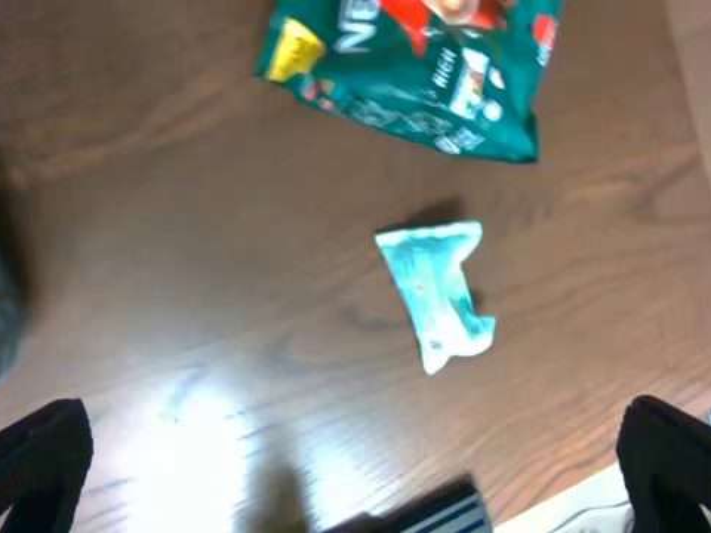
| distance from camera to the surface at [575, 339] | 47 cm |
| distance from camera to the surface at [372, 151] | 42 cm |
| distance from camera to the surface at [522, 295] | 46 cm |
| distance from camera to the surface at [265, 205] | 40 cm |
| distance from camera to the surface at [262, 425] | 42 cm |
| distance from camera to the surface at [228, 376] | 41 cm |
